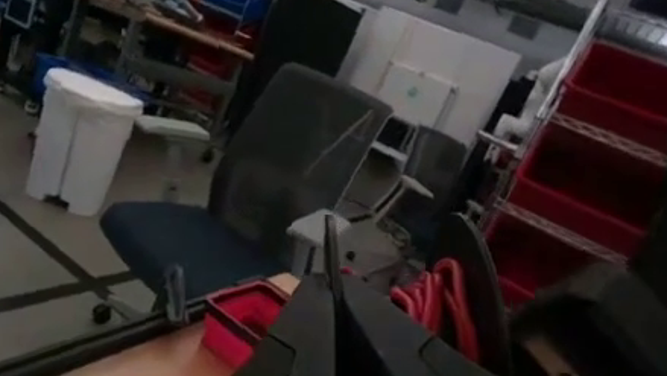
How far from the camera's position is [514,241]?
5.953 ft

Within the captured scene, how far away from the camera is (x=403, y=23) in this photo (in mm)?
4640

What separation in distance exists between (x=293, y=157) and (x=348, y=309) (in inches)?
57.40

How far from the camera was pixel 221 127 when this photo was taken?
3969 millimetres

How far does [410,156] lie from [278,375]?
10.946ft

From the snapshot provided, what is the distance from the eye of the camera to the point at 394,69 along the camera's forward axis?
464.1cm

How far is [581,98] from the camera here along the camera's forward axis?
1.639 m

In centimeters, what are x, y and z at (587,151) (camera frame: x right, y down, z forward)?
(85.6, -12.1, 173.9)

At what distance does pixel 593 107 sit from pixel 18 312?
197.4 centimetres

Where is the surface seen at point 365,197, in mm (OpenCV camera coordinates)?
(254, 79, 4122)

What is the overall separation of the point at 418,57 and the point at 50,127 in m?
3.253

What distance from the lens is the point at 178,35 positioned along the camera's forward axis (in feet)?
11.838

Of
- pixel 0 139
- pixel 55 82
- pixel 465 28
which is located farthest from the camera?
pixel 465 28

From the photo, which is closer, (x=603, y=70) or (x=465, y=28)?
(x=603, y=70)

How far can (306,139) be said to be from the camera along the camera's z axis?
152.7cm

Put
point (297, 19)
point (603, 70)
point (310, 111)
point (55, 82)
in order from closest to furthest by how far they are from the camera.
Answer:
point (310, 111)
point (603, 70)
point (55, 82)
point (297, 19)

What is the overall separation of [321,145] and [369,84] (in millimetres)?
3373

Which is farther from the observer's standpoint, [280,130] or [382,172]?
[382,172]

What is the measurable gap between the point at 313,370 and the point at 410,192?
3129mm

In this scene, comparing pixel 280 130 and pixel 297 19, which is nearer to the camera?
pixel 280 130

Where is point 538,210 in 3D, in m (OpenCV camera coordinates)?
(0.685, 0.079, 1.704)

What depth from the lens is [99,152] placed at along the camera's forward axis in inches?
88.97

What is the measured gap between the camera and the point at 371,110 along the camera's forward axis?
4.786ft
